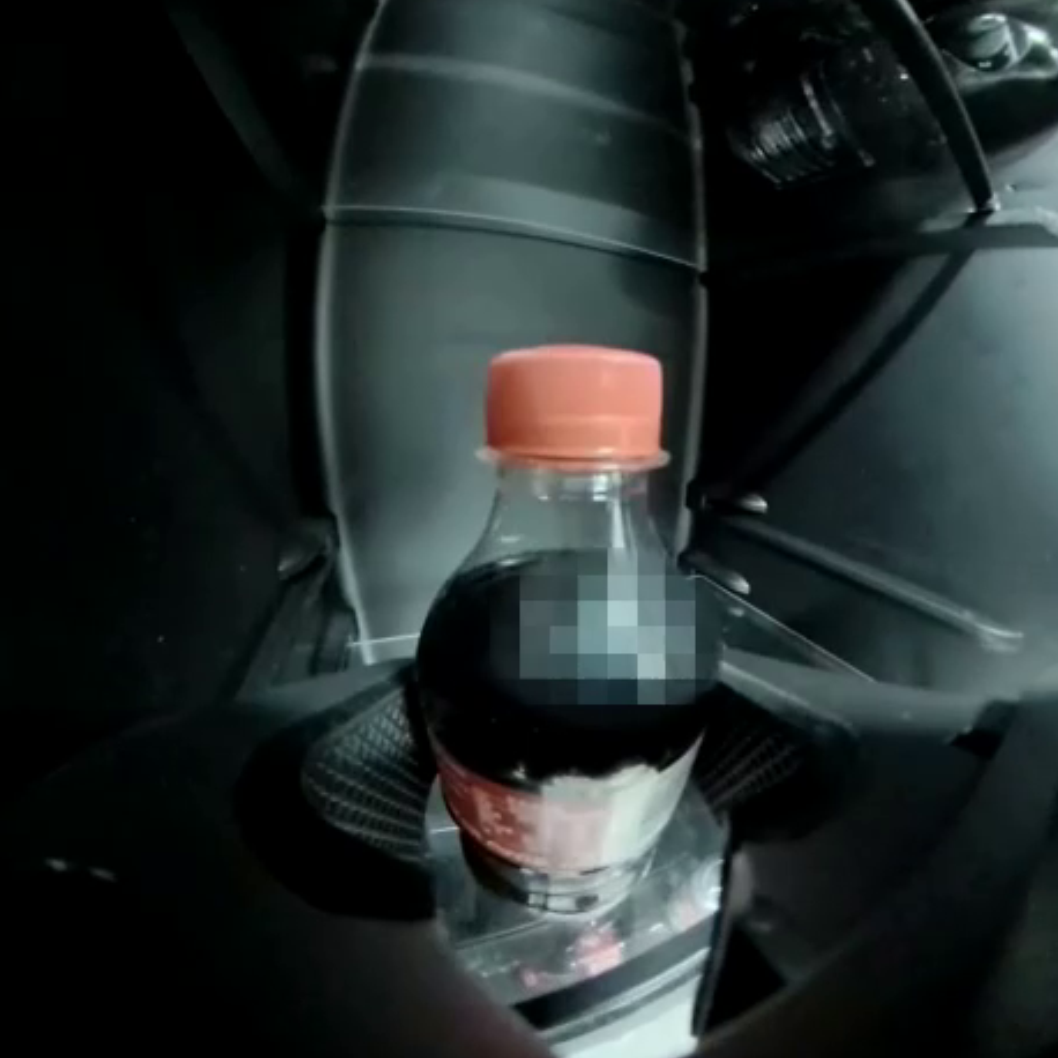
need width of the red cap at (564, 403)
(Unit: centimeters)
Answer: Approx. 2.6 cm
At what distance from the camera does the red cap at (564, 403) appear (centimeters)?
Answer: Approx. 7.5 cm
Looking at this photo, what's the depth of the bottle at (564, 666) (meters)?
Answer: Approx. 0.075 m
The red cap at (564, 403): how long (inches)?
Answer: Approx. 1.6 in
